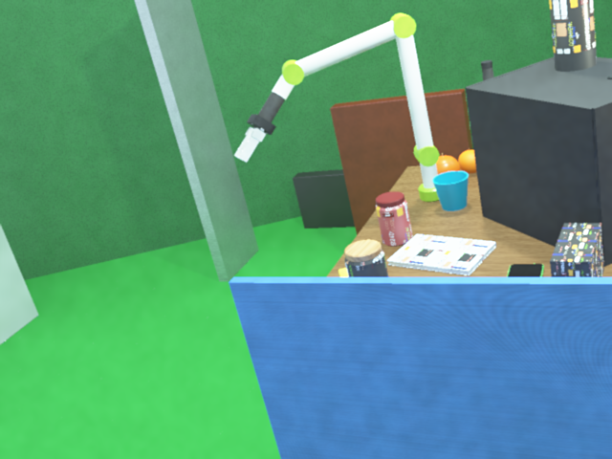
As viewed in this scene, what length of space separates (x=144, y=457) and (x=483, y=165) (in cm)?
166.4

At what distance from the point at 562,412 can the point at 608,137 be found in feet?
1.71

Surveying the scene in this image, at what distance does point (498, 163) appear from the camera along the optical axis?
160.4 centimetres

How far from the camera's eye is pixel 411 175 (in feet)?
6.96

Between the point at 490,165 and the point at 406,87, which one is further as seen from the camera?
the point at 406,87

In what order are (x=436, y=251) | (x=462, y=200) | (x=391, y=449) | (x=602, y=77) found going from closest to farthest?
1. (x=391, y=449)
2. (x=602, y=77)
3. (x=436, y=251)
4. (x=462, y=200)

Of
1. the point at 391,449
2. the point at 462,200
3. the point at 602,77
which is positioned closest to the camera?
the point at 391,449

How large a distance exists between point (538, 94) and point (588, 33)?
0.21 meters

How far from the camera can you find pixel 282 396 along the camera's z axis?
1.35m

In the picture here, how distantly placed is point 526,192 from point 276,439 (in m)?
0.75

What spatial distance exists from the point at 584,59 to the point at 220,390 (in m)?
1.92

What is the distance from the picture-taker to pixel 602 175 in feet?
4.37

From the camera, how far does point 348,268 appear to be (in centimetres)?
142.1

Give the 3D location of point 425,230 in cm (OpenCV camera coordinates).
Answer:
(29.3, 0.4, 174.2)

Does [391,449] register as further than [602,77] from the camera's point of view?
No

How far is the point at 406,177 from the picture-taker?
2.12 m

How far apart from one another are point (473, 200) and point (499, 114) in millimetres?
357

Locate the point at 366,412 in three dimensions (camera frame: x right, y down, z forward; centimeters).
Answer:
(11.1, 33.3, 128.7)

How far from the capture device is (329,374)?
50.44 inches

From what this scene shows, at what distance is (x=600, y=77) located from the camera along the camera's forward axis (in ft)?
4.77

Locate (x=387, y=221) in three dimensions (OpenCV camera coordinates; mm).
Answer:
(193, -19, 1668)

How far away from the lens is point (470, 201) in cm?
184.6
